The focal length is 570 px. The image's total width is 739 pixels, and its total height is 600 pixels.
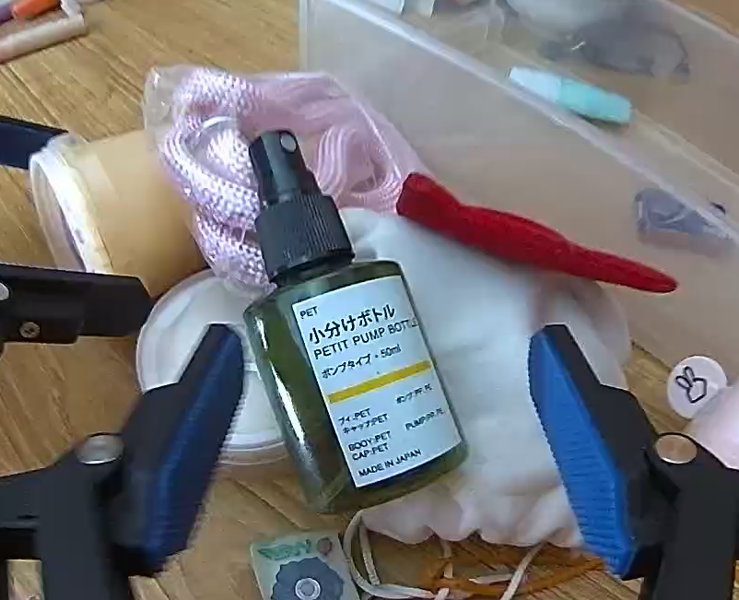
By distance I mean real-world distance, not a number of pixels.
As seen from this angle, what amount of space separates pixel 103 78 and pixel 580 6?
28.4 cm

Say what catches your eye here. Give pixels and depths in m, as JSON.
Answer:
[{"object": "green pump bottle", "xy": [357, 377], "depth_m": 0.121}, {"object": "white pouch", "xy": [486, 349], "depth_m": 0.150}]

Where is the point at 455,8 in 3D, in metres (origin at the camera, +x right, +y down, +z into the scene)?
(0.051, -0.169, 0.301)

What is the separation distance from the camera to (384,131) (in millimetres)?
216

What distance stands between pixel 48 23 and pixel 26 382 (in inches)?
10.13

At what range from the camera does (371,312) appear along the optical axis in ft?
0.41

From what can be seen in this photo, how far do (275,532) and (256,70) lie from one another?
24.6 centimetres

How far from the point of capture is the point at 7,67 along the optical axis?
0.29 meters

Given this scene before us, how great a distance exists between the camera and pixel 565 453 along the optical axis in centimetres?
9.4

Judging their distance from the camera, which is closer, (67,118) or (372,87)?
(372,87)

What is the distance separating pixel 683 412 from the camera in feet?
0.54

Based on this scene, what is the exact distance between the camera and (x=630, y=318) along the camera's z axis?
0.657 ft

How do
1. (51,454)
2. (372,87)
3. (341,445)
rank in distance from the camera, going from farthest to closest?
(372,87) > (51,454) > (341,445)

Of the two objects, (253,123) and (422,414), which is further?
(253,123)

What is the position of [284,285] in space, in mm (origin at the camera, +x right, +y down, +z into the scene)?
(-20, -3, 135)

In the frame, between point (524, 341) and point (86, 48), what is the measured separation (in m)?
0.32

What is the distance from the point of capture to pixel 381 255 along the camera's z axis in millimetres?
162

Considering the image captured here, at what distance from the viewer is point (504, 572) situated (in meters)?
0.15
